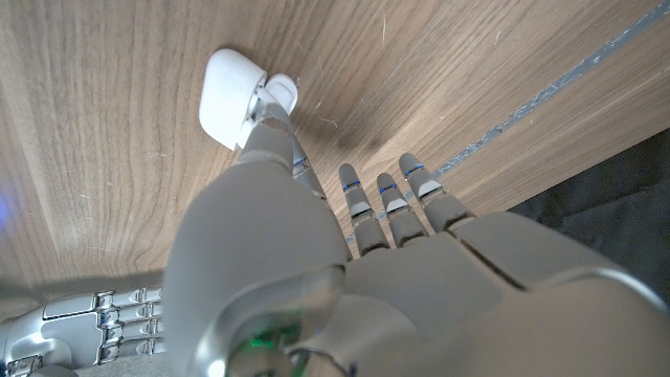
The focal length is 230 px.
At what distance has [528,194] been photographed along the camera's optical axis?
16.23 inches

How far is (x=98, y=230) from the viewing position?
254 millimetres

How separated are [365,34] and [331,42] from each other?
2.2cm

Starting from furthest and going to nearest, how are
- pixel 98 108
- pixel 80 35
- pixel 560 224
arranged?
pixel 560 224
pixel 98 108
pixel 80 35

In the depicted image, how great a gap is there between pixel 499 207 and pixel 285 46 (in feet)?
1.546

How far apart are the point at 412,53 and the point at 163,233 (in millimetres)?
315

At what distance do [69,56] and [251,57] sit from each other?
9.4cm

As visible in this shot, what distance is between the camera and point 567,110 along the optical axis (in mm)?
247

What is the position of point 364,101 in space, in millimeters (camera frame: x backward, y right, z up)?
(-187, 28, 69)

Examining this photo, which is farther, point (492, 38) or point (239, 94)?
point (492, 38)

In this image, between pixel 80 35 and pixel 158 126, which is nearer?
pixel 80 35

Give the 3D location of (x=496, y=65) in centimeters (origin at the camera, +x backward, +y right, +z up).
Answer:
(-18.6, 13.3, 9.5)

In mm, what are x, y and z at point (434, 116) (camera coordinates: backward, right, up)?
(-216, 97, 66)

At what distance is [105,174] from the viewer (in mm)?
195

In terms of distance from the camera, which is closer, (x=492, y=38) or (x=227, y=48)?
(x=227, y=48)

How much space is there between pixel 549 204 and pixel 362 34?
1.552 ft

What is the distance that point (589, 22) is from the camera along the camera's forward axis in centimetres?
17.2

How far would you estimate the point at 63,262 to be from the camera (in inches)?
11.41

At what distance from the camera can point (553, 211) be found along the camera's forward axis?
41.3 centimetres

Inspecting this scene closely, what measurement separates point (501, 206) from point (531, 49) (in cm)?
33.3

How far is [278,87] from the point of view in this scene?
0.492 feet

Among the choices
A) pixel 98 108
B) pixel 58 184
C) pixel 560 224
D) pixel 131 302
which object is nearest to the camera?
pixel 98 108

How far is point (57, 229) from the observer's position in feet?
0.781
